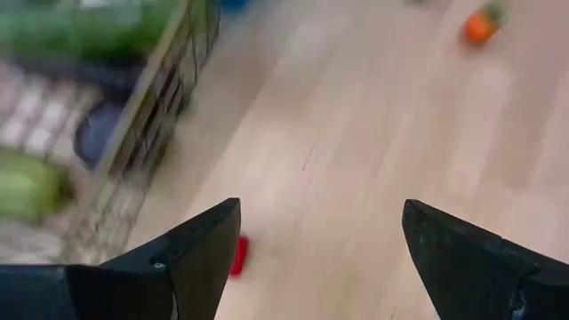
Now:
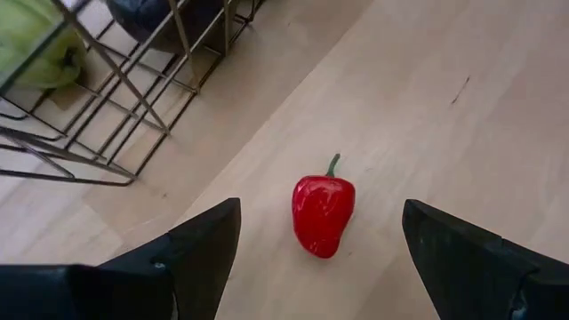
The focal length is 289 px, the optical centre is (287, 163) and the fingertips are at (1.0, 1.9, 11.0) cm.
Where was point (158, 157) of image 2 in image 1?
[132, 240]
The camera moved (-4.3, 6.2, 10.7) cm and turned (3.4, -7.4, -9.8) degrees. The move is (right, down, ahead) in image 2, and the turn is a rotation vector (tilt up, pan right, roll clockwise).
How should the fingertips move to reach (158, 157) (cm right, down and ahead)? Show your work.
In image 1: (132, 240)
Lens distortion: small
Without the rotation = (132, 240) rotated by (-3.4, 7.4, 9.8) degrees = (164, 230)
Disparity in y = 230 − 157 = 73 px
Pixels from centre = 230 − 163 = 67 px
Depth = (focal length × move down − pixels from centre × move ahead) ÷ disparity = (289 × 6.2 − 67 × 10.7) ÷ 73 = (1791.8 − 716.9) ÷ 73 = 1074.9 ÷ 73 = 14.7 cm
Right of the camera = (x − centre x) × depth ÷ focal length = (158 − 287) × 14.7 ÷ 289 = -6.6 cm
Down from the camera = (y − centre y) × depth ÷ focal length = (157 − 163) × 14.7 ÷ 289 = -0.3 cm
From the fingertips = (right, down, depth) − fingertips = (-6.6, -0.3, 14.7) − (1.0, 1.9, 11.0) = (-7.6, -2.2, 3.7) cm
Between the fingers? no
